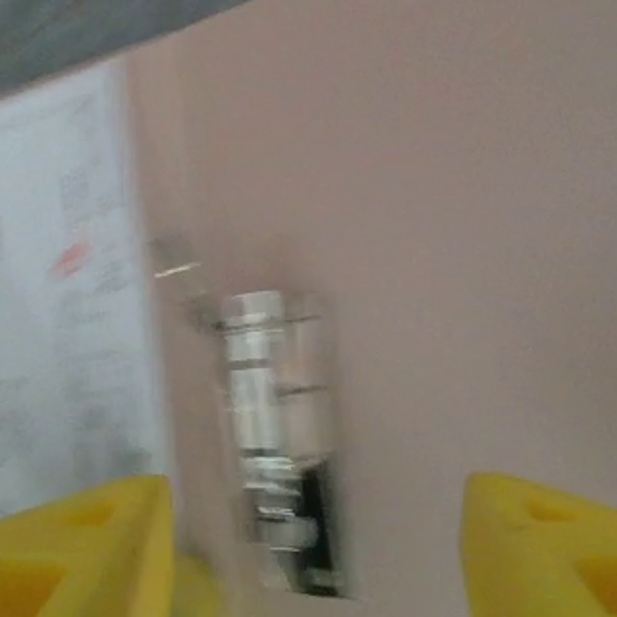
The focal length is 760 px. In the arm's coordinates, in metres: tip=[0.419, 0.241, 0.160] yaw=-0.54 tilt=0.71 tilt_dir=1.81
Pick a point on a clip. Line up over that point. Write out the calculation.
Clip: at (268, 425)
Where the gripper would land: (570, 362)
Offset right in the image ≈ -0.101 m
Offset up in the image ≈ -0.029 m
Image right, in the arm's axes = (cos(yaw), sin(yaw)) = (cos(-0.54), sin(-0.54)) = (0.858, -0.514)
Image up, in the arm's axes = (-sin(yaw), cos(yaw)) = (0.514, 0.858)
Move = offset right * image right + offset up * image up = -0.101 * (0.858, -0.514) + (-0.029) * (0.514, 0.858) = (-0.102, 0.027) m
Goal = tip + move = (0.419, 0.241) + (-0.102, 0.027) = (0.317, 0.268) m
Distance to move = sqrt((-0.102)^2 + 0.027^2) = 0.106 m
Lined up already (within 0.02 m)? 0.106 >= 0.02, so no
